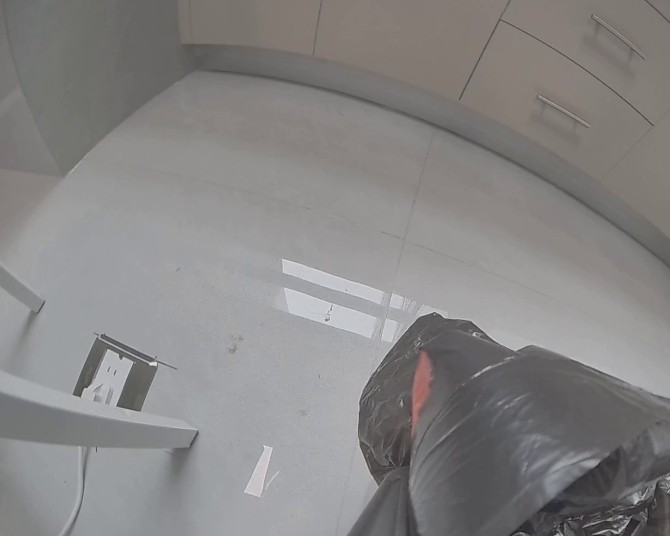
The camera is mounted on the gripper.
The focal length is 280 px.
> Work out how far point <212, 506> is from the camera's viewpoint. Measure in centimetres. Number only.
25
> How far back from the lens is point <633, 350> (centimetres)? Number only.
40
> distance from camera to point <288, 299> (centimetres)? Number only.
41
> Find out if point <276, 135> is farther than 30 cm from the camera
Yep
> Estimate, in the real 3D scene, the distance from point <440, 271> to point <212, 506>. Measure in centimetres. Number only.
48
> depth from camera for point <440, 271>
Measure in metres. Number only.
0.46
